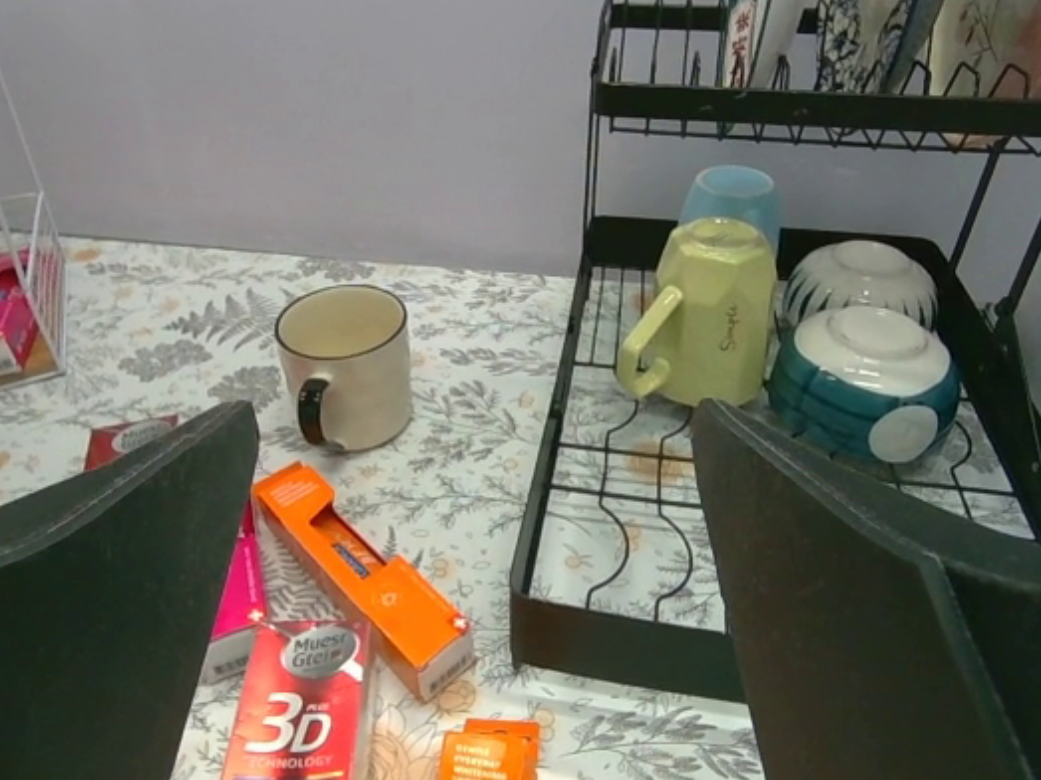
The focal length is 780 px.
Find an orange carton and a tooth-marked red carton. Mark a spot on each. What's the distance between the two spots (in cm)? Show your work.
Orange carton: at (492, 753), depth ≈ 34.1 cm
Tooth-marked red carton: at (303, 723), depth ≈ 34.6 cm
Gap across the image ≈ 8.5 cm
Depth gap = 34.6 - 34.1 = 0.5 cm
Straight-line distance = √(gap across the image² + depth gap²) = √(8.5² + 0.5²) = 8.5 cm
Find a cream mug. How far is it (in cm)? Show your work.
Location: (343, 335)
Edge pixels: (339, 285), (348, 450)
Apparent span = √((348 - 339)² + (450 - 285)²) = 165 px
True span ≈ 11.7 cm
Distance = focal length · true span / apparent span = 780 · 11.7 / 165 = 55.3 cm
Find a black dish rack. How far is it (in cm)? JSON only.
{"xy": [582, 639], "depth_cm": 36.1}
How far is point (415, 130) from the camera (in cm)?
70.7
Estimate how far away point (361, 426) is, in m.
0.528
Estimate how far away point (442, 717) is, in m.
0.385
